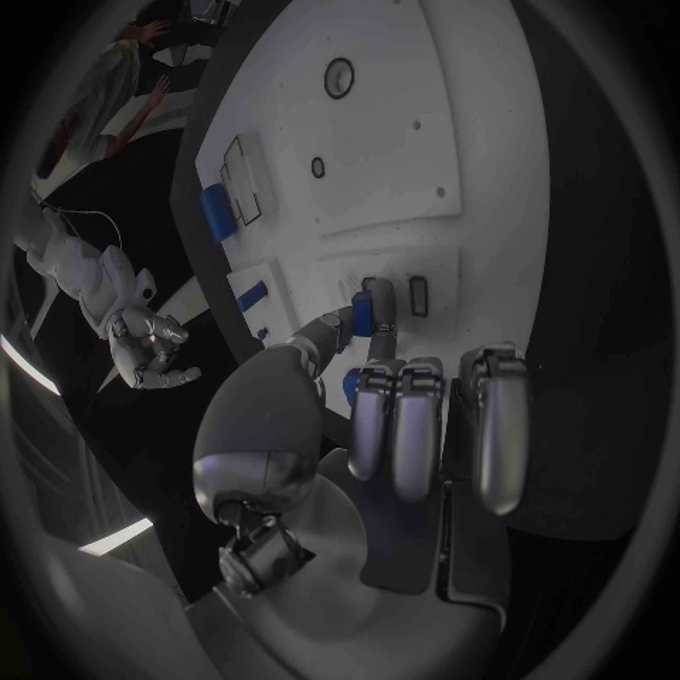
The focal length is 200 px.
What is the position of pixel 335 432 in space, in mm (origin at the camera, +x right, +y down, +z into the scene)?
(-18, 155, 387)

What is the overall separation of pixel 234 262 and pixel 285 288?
0.433 ft

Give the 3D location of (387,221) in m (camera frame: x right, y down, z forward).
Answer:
(0.027, -0.058, 0.107)

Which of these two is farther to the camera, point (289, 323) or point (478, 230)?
point (289, 323)

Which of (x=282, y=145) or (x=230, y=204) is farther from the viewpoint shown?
(x=230, y=204)

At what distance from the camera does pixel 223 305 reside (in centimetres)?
43.9

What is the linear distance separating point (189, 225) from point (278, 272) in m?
0.380

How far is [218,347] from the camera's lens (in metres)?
1.291

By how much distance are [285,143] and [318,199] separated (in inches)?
2.16

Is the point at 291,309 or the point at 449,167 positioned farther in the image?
the point at 291,309

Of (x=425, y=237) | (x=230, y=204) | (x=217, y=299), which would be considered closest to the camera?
(x=425, y=237)

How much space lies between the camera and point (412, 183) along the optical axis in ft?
0.285

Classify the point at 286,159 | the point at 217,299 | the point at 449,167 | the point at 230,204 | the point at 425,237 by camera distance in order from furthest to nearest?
the point at 217,299, the point at 230,204, the point at 286,159, the point at 425,237, the point at 449,167

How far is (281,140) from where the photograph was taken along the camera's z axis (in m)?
0.123

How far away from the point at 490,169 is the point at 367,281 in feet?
0.325

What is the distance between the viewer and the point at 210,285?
44.3cm

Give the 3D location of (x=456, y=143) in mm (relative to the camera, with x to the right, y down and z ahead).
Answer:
(58, -81, 68)

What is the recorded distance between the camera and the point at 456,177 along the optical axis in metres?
0.072

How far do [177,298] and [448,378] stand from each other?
168.9 centimetres

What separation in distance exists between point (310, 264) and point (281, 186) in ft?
0.217

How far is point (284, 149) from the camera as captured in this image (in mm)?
126

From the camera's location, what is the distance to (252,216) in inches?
6.30

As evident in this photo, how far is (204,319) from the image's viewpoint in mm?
1249
